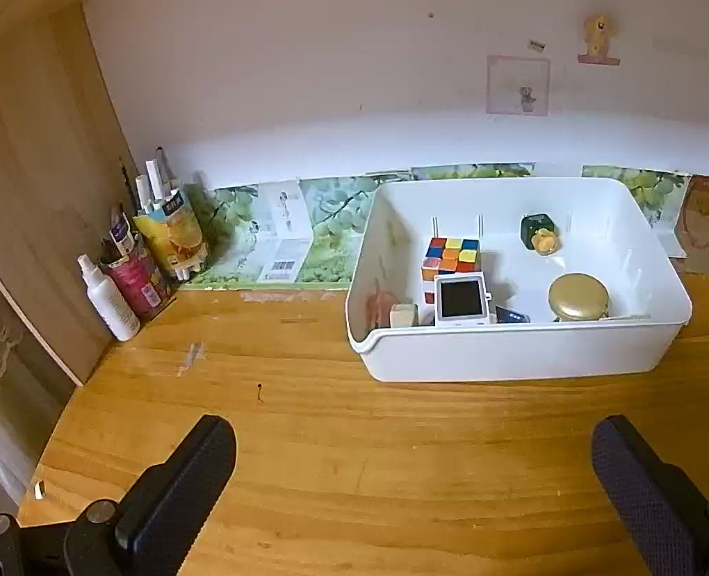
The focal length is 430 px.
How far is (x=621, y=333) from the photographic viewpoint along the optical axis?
305mm

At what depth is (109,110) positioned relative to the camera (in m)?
0.519

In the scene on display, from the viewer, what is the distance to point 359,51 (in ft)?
1.411

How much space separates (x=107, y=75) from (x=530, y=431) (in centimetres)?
69.7

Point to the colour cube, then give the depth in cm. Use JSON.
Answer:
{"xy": [452, 253], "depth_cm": 44.6}

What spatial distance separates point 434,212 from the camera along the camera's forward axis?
1.750 feet

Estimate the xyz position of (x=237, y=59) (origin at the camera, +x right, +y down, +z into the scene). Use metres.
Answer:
(-0.151, -0.278, 0.460)

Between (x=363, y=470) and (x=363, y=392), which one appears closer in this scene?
(x=363, y=470)

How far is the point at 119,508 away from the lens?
7.0cm

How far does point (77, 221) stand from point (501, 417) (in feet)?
1.843

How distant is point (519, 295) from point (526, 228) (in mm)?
96

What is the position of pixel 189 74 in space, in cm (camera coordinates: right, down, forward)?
(-22.4, -27.6, 48.2)

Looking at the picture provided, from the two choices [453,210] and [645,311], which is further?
[453,210]

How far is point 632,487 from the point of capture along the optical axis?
0.243ft

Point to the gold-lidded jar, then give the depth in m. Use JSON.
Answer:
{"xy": [577, 296], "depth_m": 0.326}

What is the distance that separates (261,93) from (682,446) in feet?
1.962

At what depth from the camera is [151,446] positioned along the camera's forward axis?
0.404m

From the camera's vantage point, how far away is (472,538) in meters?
0.280

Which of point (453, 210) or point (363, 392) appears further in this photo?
point (453, 210)
